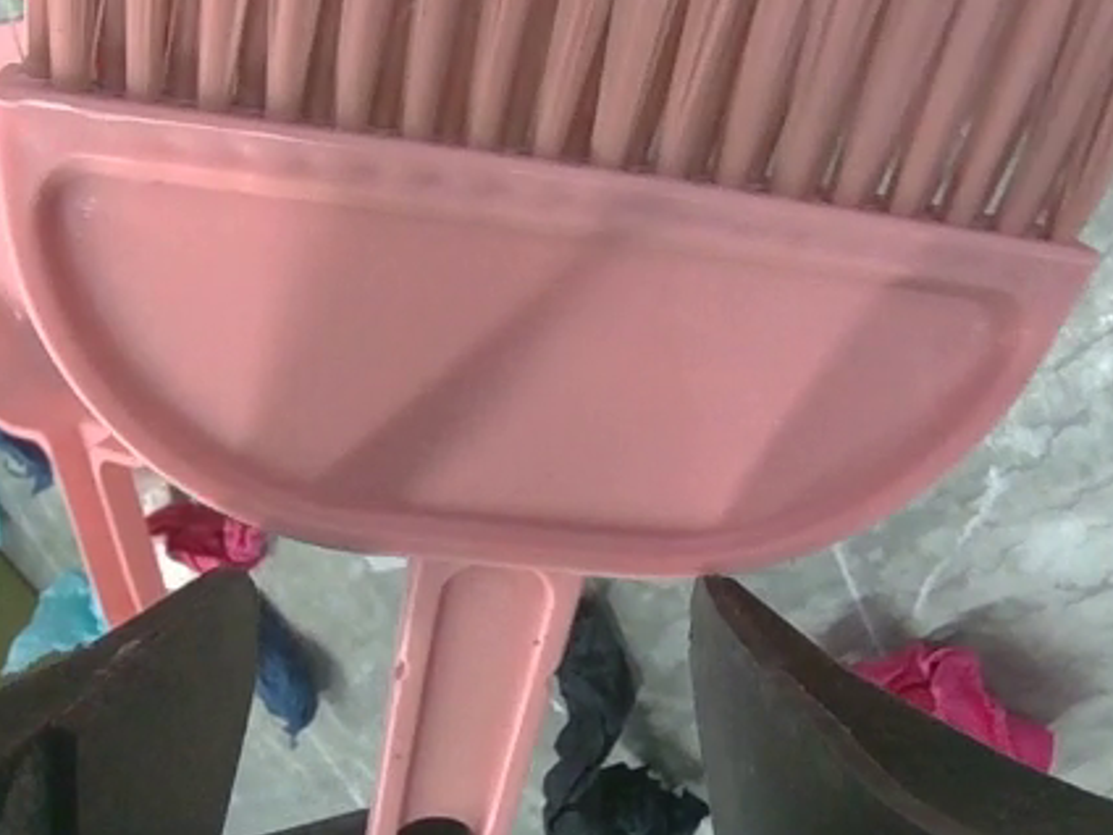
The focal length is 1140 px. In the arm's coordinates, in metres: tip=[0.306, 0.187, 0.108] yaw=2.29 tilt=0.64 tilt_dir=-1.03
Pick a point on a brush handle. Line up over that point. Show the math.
Brush handle: pixel (486, 615)
Going straight down, the gripper lands at: (467, 589)
Error right in the picture ≈ 0.001 m
Error up in the picture ≈ -0.006 m
Picture right, in the arm's axes = (cos(yaw), sin(yaw)) = (cos(2.29), sin(2.29)) = (-0.659, 0.752)
Picture up, in the arm's axes = (-sin(yaw), cos(yaw)) = (-0.752, -0.659)
Move = error right × picture right + error up × picture up = 0.001 × (-0.659, 0.752) + (-0.006) × (-0.752, -0.659) = (0.004, 0.005) m
New position = tip + move = (0.306, 0.187) + (0.004, 0.005) = (0.310, 0.192) m
Distance to move = √(0.004² + 0.005²) = 0.006 m
Lined up to begin with (within 0.02 m)? 0.006 < 0.02, so yes
